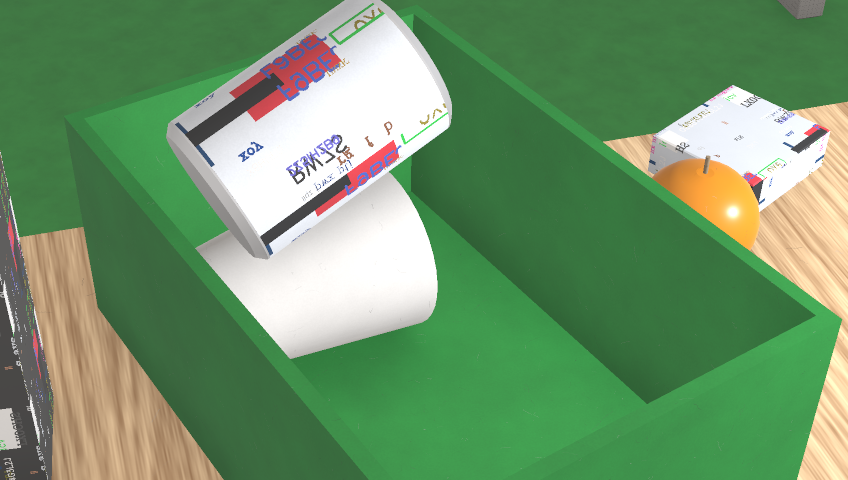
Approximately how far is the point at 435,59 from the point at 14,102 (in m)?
1.794

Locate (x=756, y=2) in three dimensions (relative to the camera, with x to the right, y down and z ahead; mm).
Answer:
(659, -471, 2677)

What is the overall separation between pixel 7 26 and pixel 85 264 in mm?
1960

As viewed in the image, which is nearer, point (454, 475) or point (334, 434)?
point (334, 434)

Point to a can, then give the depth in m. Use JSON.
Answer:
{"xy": [312, 124], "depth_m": 0.570}

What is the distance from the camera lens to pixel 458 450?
631 millimetres

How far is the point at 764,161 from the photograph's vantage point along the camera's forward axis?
0.777 meters

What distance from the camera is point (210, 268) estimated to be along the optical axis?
54.9cm

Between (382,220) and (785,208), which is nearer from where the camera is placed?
(382,220)

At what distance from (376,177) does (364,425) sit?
0.404 ft

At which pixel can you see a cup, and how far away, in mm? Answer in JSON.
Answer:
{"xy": [337, 274], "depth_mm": 626}

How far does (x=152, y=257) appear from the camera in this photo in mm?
591

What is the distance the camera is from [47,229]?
2.075m

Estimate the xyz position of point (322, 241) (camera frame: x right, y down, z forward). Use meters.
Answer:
(-0.047, 0.001, 0.628)

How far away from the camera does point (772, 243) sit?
0.761 m

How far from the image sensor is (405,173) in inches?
30.64

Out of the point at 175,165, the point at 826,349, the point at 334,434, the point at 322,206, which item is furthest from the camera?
the point at 175,165

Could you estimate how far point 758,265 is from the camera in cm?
55.7

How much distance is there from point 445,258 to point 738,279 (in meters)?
0.213
